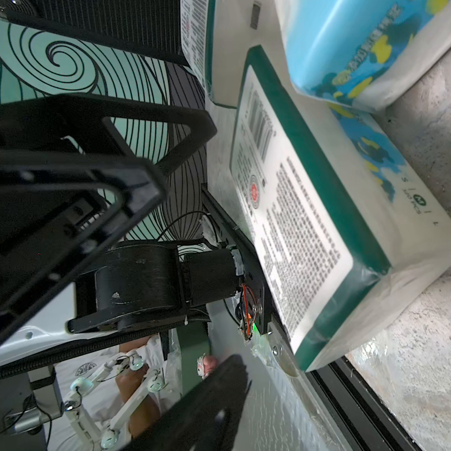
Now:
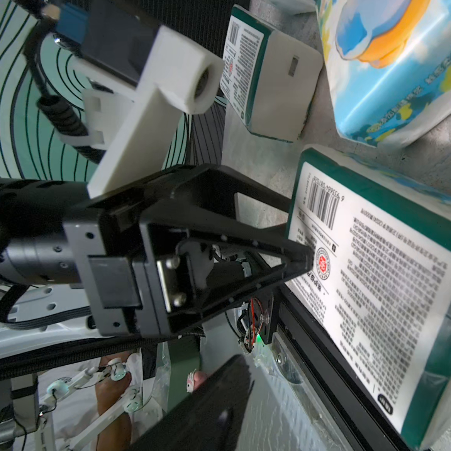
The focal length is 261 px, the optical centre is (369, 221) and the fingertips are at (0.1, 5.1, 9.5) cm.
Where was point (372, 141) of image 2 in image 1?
[344, 99]
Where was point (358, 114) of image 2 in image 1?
[316, 57]
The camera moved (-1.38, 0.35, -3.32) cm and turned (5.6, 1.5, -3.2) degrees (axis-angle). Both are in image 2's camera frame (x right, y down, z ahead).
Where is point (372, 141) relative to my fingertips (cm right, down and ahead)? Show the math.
Same point in image 1: (344, 99)
Lens distortion: small
With the camera's turn undone = (344, 99) rotated by (-5.6, -1.5, 3.2) degrees = (344, 127)
Shift in x = 344 - 372 = -28 px
Pixels from centre = 344 - 369 = -25 px
Depth = (focal length * move right - pixels from centre * move ahead) / shift = (261 * (-1.38) - (-25) * (-3.32)) / (-28) = (-360.18 - 83) / (-28) = -443.18 / (-28) = 15.8 cm
Right of the camera ~ 0.2 cm
Down from the camera ~ -4.5 cm
Offset = (right, down, depth) - fingertips = (0.2, -4.5, 15.8) - (0.1, 5.1, 9.5) = (0.1, -9.6, 6.3) cm
If I closed now, would that point be between the fingertips? no
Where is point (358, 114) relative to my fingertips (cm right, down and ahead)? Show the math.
Same point in image 1: (316, 57)
Lens distortion: small
With the camera's turn undone = (316, 57) rotated by (-5.6, -1.5, 3.2) degrees = (320, 87)
Shift in x = 320 - 358 = -38 px
Pixels from centre = 320 - 369 = -49 px
Depth = (focal length * move right - pixels from centre * move ahead) / shift = (261 * (-1.38) - (-49) * (-3.32)) / (-38) = (-360.18 - 162.68) / (-38) = -522.86 / (-38) = 13.8 cm
Right of the camera ~ -0.6 cm
Down from the camera ~ -5.3 cm
Offset = (right, down, depth) - fingertips = (-0.6, -5.3, 13.8) - (0.1, 5.1, 9.5) = (-0.7, -10.4, 4.3) cm
If I closed now, would that point be between the fingertips? no
